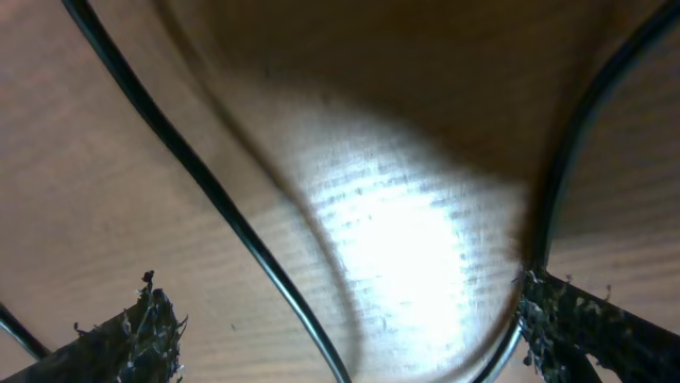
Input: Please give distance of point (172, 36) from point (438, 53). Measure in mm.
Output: 72
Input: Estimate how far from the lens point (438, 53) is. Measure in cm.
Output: 8.6
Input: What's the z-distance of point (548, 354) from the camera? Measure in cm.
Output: 7.4
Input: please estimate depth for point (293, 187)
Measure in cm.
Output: 10.9
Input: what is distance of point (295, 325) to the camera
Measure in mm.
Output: 136
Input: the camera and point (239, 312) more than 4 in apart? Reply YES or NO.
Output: YES.
